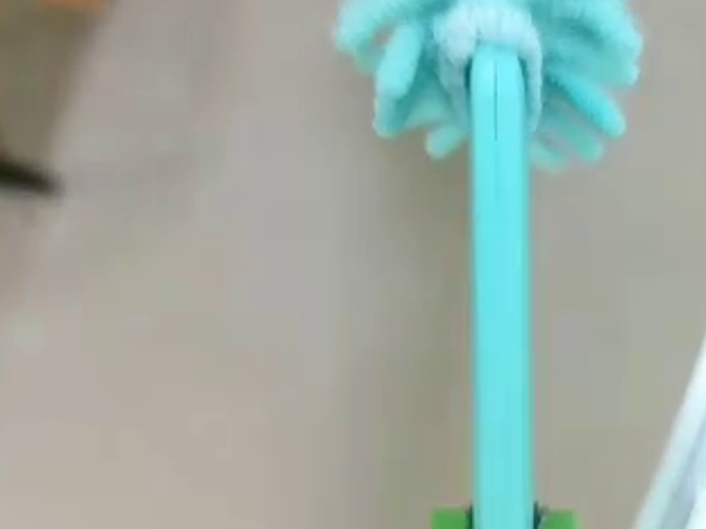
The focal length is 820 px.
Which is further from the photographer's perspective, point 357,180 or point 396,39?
point 357,180

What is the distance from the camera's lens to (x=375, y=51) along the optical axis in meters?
0.159

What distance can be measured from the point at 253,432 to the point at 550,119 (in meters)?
0.347

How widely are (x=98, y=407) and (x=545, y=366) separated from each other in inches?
10.54

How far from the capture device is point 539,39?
143mm

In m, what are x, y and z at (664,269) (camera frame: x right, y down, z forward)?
(0.179, 0.001, 0.455)

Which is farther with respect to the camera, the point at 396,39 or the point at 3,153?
the point at 3,153

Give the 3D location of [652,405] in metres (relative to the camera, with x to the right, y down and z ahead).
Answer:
(0.175, 0.082, 0.456)

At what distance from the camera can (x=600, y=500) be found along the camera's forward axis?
18.10 inches

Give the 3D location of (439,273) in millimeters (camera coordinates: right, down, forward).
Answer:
(48, 5, 464)

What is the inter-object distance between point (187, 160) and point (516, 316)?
37.2 centimetres

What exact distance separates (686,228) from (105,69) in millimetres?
359

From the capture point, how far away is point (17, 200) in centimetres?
48.2

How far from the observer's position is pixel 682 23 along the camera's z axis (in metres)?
0.452

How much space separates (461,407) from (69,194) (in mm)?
266

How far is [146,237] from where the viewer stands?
18.74 inches

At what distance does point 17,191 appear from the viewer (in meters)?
0.481

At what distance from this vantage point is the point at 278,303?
1.545 ft

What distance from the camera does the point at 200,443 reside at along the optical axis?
476mm

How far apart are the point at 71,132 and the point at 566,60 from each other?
38.9 cm
